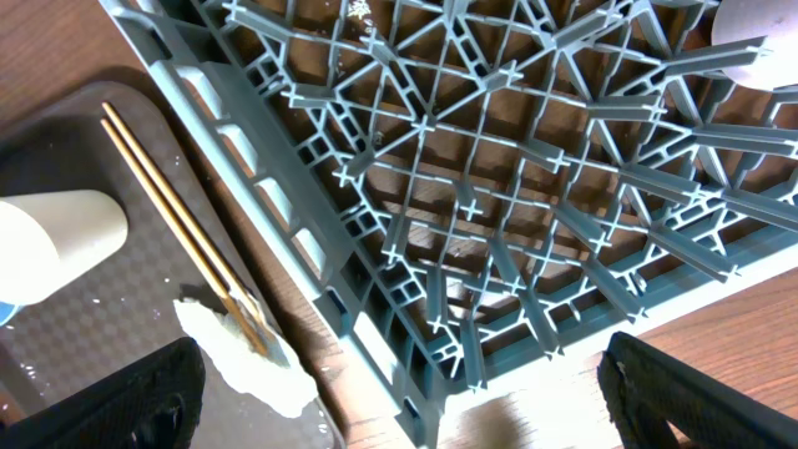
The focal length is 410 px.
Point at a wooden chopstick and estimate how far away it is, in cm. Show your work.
Location: (151, 188)
Opposite edges: (102, 119), (264, 354)
Size in the image = √((264 − 102)² + (354 − 119)²) = 285 px
Real size ≈ 24.0 cm
Distance = focal length × real size / size in the image = 410 × 24.0 / 285 = 34.5 cm
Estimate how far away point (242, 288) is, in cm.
35.6
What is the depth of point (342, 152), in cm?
30.7
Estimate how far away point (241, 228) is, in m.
0.35
